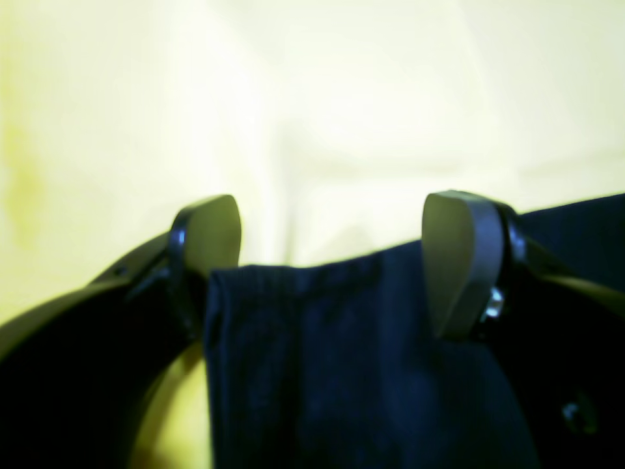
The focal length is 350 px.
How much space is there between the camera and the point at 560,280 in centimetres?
6.6

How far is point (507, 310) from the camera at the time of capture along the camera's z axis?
0.257ft

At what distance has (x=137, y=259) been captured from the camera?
0.08m

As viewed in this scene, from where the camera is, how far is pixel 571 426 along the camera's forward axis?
6.1cm

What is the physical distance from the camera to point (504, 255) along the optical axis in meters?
0.08

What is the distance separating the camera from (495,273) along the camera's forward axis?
77 millimetres

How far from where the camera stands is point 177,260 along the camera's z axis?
0.274ft

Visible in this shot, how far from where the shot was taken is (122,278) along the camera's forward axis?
77 mm

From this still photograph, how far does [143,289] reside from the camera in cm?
7.8
